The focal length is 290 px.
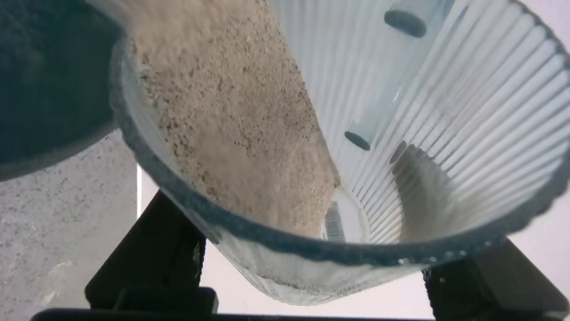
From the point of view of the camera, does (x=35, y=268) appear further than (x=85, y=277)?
No

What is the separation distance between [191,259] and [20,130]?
0.059 meters

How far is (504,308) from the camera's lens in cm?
6.5

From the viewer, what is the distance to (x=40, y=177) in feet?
0.653

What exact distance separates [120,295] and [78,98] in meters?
0.066

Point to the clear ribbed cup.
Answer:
(427,152)

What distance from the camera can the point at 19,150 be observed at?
7.7cm

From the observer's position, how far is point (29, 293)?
256mm

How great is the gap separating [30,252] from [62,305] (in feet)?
0.467

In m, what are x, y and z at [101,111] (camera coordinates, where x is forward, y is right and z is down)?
(0.096, -0.061, -0.017)

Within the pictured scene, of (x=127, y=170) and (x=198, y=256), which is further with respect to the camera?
(x=127, y=170)

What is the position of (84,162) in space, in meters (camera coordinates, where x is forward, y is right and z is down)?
(0.237, -0.164, -0.001)

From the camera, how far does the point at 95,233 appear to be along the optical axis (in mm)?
315

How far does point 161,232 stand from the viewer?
79 mm

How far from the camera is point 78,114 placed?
9.2 cm

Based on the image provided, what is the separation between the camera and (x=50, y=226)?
23.6cm
